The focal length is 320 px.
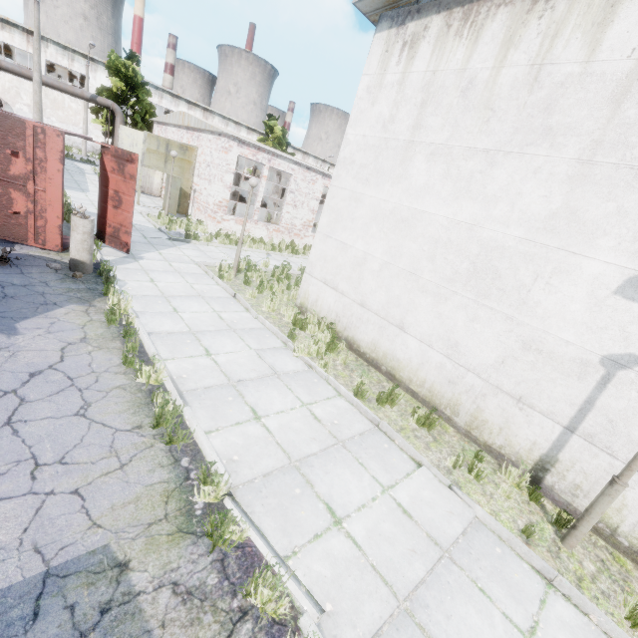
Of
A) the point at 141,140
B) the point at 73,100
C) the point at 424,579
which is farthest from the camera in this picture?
the point at 73,100

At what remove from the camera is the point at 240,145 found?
1652 centimetres

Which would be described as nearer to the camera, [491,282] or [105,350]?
[105,350]

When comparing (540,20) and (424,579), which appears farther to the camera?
(540,20)

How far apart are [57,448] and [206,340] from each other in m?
3.48

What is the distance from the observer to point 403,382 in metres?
7.62

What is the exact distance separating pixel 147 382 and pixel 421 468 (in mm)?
4632

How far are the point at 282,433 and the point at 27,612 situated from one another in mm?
3155

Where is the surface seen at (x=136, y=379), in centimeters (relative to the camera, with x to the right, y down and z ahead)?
(-296, 98, 516)

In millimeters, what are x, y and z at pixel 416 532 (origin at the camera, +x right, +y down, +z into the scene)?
(1270, 2794, 4168)

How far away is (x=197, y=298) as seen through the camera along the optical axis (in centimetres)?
896

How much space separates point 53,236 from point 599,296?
40.7 feet

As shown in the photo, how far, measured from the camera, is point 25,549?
2826 mm

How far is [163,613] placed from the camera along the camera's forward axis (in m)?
2.71

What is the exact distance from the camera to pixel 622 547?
490 cm

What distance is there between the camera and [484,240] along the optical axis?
6.21 meters

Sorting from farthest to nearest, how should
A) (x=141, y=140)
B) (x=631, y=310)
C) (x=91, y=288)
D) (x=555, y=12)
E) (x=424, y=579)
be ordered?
(x=141, y=140), (x=91, y=288), (x=555, y=12), (x=631, y=310), (x=424, y=579)

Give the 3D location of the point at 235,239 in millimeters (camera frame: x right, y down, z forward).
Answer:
(-4403, -4192, 16875)

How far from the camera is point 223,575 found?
310 centimetres

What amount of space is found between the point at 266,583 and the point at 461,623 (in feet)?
7.01

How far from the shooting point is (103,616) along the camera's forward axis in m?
2.59

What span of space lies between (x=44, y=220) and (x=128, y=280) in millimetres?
2727

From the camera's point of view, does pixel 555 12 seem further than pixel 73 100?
No
